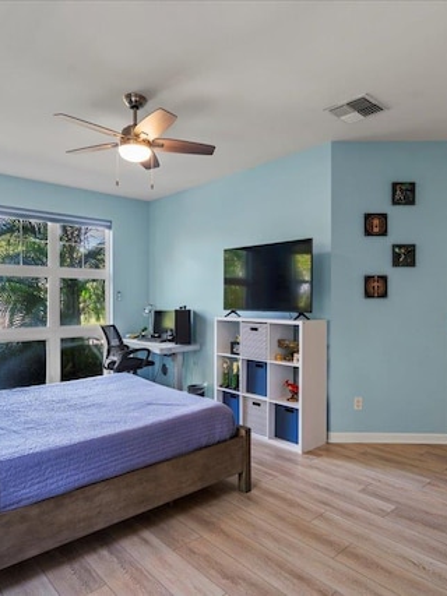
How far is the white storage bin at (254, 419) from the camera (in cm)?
389.8
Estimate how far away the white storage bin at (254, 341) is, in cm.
384.6
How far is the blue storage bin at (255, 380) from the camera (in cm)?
389.6
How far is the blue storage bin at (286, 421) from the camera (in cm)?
366.8
